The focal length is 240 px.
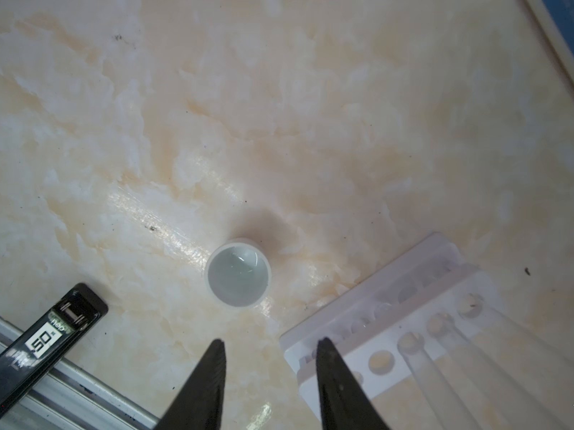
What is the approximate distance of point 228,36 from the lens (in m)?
0.168

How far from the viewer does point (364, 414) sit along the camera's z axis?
0.062m

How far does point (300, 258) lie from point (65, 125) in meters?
0.203

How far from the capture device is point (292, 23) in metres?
0.170

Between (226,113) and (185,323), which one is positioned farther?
(185,323)

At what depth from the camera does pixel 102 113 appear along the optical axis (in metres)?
0.169

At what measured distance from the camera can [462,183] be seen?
0.652 feet

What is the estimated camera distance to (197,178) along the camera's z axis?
18.2 centimetres

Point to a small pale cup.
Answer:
(238, 275)

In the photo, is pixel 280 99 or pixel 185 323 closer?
pixel 280 99

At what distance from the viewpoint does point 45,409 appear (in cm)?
20.4

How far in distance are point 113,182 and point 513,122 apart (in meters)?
0.307

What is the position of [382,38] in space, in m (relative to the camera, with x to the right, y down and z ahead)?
(0.067, -0.117, 0.177)

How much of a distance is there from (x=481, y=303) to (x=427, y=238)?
5.6cm

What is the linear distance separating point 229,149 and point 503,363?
0.970 feet

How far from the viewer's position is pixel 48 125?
0.548 feet

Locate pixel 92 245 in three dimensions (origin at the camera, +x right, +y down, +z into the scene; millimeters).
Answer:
(-158, 24, 184)

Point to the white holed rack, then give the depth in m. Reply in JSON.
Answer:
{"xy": [389, 335], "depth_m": 0.161}
